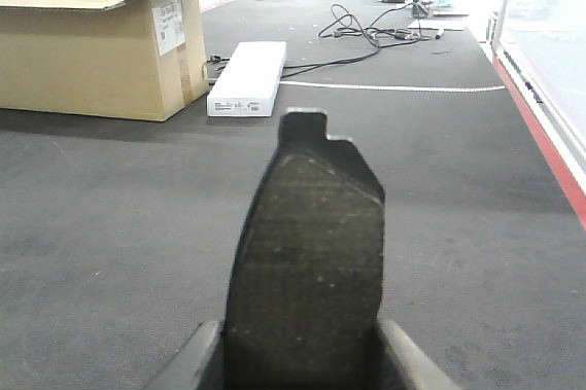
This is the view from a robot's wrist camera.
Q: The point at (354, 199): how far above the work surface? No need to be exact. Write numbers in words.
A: Thirty centimetres
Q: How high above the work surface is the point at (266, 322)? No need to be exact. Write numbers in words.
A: Twenty-eight centimetres
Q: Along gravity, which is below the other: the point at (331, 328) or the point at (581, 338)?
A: The point at (581, 338)
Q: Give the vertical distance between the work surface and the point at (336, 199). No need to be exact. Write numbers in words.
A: Thirty-one centimetres
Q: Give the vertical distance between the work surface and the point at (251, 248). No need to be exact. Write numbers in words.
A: Thirty centimetres
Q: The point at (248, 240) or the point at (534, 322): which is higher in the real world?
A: The point at (248, 240)
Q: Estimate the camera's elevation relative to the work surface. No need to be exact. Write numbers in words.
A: Thirty-six centimetres
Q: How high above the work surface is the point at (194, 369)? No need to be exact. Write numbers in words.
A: Twenty-nine centimetres
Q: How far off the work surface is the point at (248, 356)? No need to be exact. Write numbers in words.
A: Twenty-seven centimetres
